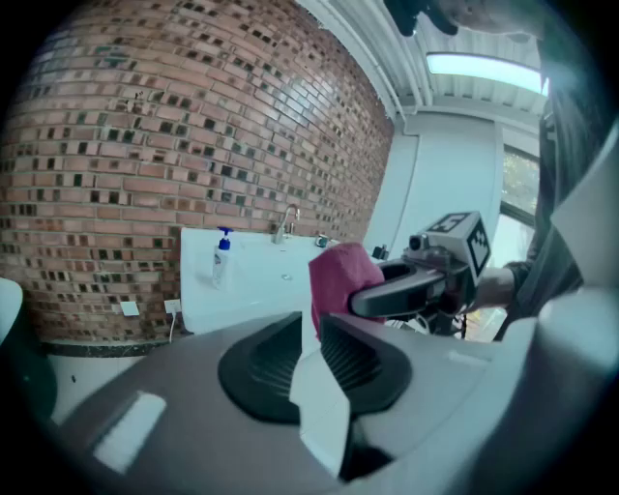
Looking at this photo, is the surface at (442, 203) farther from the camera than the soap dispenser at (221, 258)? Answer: Yes.
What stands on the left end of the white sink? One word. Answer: Bottle
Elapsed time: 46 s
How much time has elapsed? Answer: 46 seconds
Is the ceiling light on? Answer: Yes, the ceiling light is on.
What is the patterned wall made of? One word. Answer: Brick
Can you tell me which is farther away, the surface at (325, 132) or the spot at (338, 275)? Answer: surface at (325, 132)
